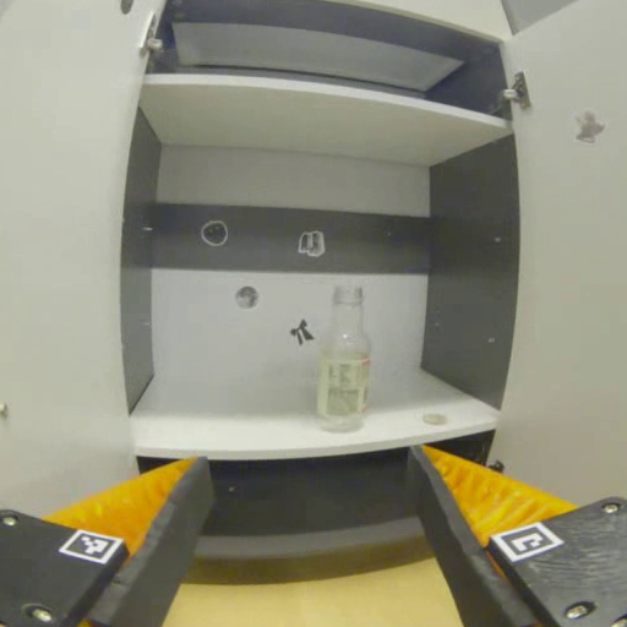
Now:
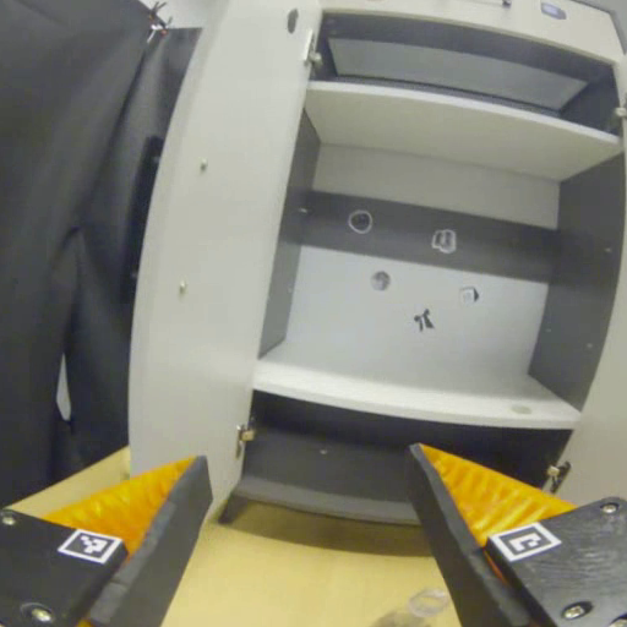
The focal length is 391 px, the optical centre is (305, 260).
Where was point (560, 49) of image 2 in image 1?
[443, 28]
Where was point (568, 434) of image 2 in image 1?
[491, 435]
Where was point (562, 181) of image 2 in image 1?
[433, 166]
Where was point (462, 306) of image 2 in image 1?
[341, 312]
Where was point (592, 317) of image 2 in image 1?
[491, 312]
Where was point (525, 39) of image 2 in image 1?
[406, 17]
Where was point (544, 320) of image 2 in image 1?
[429, 313]
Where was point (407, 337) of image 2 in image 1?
[286, 355]
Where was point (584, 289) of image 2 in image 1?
[473, 279]
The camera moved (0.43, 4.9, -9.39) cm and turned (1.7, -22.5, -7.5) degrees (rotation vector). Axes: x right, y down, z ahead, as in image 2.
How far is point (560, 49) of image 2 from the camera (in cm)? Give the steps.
In image 1: (443, 28)
Lens distortion: too large to triangulate
Depth by eye: about 45.2 cm
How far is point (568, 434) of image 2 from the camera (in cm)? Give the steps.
In image 1: (491, 435)
Lens distortion: too large to triangulate
Depth by eye: about 41.6 cm
